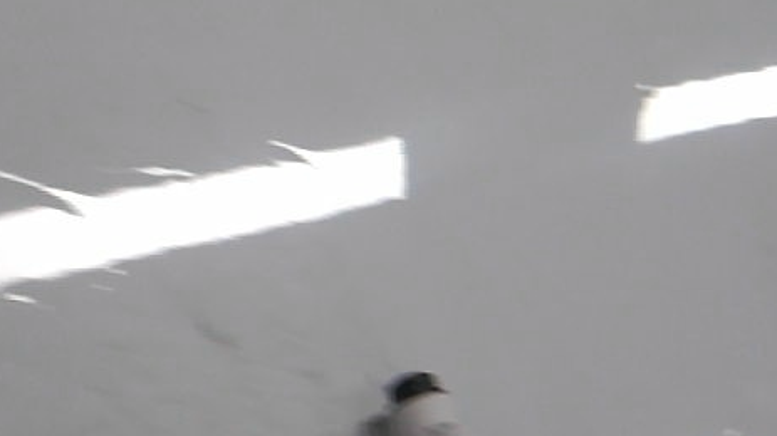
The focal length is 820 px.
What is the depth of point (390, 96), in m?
0.267
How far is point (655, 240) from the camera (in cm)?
28.7
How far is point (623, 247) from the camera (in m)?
0.281
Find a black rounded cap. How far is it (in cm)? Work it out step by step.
Location: (415, 384)
Edges: (389, 392), (437, 379)
Size in the image = √((437 − 389)² + (392 − 379)²) = 50 px
Physical size ≈ 1.4 cm
Depth = focal length × physical size / size in the image = 820 × 1.4 / 50 = 23.0 cm
